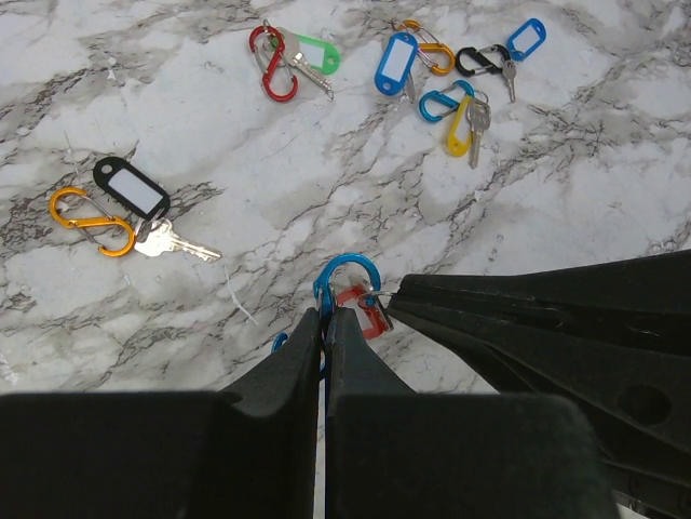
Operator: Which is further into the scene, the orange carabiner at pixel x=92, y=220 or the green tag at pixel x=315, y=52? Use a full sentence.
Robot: Of the orange carabiner at pixel x=92, y=220 and the green tag at pixel x=315, y=52, the one with the larger depth is the green tag.
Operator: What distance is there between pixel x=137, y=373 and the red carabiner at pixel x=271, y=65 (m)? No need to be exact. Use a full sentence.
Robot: A straight line from pixel x=137, y=373 to the red carabiner at pixel x=271, y=65 would be 0.21m long.
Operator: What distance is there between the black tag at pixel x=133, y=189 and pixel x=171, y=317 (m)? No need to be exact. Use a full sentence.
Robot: In the real scene, the black tag at pixel x=133, y=189 and pixel x=171, y=317 are separated by 0.08m, point to point.
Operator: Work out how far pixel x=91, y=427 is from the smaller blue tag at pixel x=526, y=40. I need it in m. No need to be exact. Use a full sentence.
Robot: The 3D distance between pixel x=91, y=427 and the smaller blue tag at pixel x=526, y=40 comes to 0.41m.
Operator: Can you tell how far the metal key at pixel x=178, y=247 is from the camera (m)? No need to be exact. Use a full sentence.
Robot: The depth of the metal key at pixel x=178, y=247 is 0.26m.
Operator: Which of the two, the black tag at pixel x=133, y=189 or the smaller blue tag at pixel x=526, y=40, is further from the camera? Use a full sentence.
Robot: As for the black tag at pixel x=133, y=189 and the smaller blue tag at pixel x=526, y=40, the farther away is the smaller blue tag.
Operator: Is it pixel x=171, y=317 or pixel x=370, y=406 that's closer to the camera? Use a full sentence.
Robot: Between pixel x=370, y=406 and pixel x=171, y=317, the nearer to the camera turns out to be pixel x=370, y=406.
